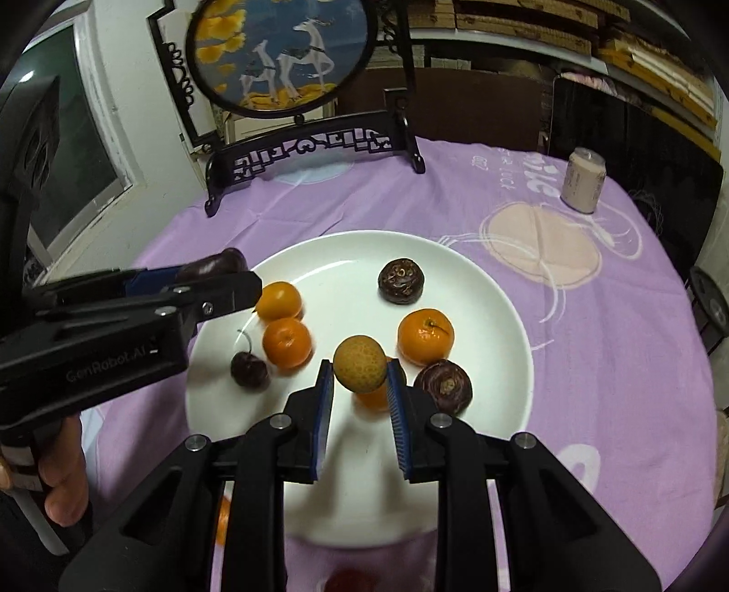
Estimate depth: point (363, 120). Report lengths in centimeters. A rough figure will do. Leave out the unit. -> 42
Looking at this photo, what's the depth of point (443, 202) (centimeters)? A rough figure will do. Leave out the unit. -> 36
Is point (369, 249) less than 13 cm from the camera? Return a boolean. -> False
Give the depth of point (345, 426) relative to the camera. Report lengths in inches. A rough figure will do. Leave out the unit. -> 7
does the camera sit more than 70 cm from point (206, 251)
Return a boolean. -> False
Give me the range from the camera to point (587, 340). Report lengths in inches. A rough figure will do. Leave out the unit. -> 7
